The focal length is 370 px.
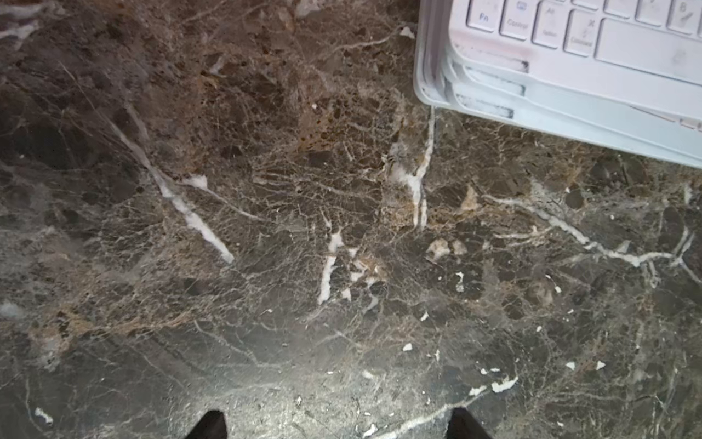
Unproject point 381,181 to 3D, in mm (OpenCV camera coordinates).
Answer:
(17, -21, 219)

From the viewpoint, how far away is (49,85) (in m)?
0.163

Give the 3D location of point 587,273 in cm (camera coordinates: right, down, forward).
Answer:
(17.0, 3.7, 27.4)

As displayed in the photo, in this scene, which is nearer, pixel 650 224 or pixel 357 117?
pixel 357 117

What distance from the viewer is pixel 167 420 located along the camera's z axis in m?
0.187

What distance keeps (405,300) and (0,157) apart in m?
0.215

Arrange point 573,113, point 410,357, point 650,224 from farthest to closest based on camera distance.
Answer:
point 650,224 > point 410,357 > point 573,113

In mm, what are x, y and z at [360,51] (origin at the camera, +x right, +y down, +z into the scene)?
(5, -89, 210)

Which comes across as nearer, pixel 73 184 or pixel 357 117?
pixel 73 184

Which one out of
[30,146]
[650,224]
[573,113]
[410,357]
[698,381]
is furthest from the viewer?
[698,381]

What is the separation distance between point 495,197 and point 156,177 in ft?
0.661

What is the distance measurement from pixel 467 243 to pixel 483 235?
12 millimetres

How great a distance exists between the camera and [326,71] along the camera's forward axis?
0.672 feet

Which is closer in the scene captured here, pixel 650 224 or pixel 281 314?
pixel 281 314

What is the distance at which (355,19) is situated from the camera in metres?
0.208

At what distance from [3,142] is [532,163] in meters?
0.293

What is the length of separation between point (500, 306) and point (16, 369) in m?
0.269

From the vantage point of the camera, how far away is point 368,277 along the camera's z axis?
219mm

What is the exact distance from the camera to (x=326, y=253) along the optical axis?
210 mm

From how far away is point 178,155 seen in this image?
0.599 ft

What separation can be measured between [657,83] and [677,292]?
17.6cm

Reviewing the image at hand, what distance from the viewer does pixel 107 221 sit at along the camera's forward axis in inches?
6.84

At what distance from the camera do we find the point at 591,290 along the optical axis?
0.276 metres
